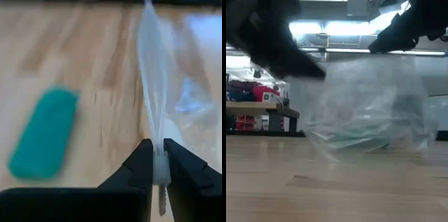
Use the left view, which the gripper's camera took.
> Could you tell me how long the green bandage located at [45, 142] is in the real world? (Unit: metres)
0.112 m
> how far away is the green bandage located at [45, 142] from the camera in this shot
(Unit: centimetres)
20.5 cm
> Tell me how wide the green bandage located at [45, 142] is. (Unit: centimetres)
4.9 cm
